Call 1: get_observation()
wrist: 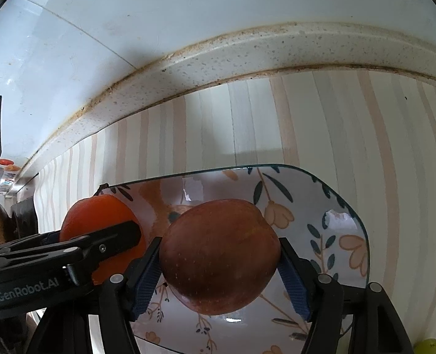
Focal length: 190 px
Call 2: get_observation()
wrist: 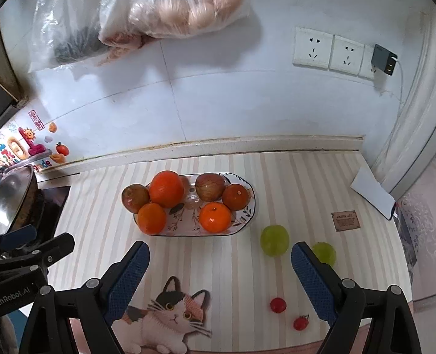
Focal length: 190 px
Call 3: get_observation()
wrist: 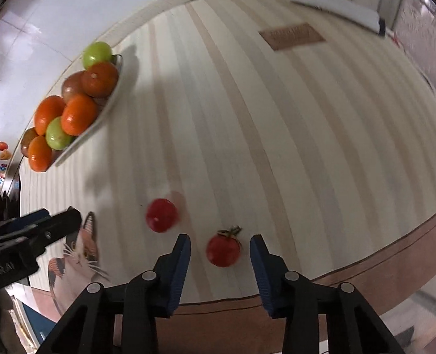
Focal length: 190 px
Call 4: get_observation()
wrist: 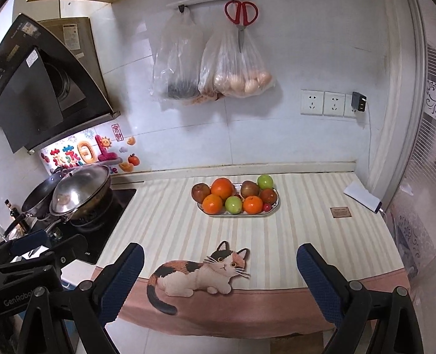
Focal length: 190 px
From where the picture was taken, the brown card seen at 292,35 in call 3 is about 17.7 centimeters away.
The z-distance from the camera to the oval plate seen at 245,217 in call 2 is 38.0 centimeters.
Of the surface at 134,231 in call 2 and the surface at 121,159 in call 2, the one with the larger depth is the surface at 121,159 in call 2.
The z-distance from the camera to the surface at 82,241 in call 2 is 39.6 centimeters.
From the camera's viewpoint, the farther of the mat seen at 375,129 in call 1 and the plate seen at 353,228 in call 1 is the mat.
